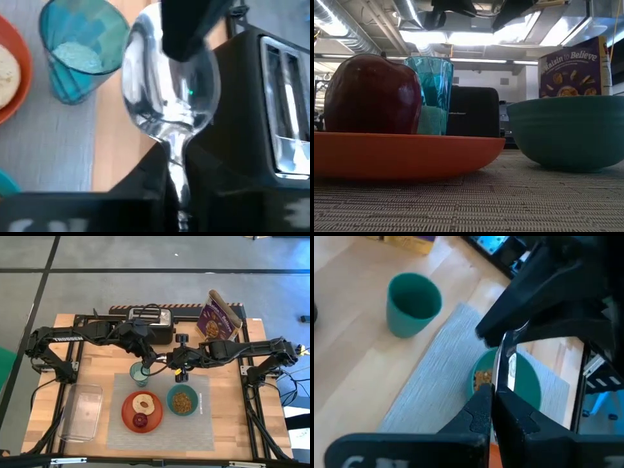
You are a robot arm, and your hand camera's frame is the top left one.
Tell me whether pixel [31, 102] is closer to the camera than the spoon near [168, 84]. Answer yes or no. no
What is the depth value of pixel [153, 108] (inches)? Roughly 4.0 in.
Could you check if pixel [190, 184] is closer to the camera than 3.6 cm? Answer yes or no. no
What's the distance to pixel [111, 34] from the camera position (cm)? Around 24.1 cm.
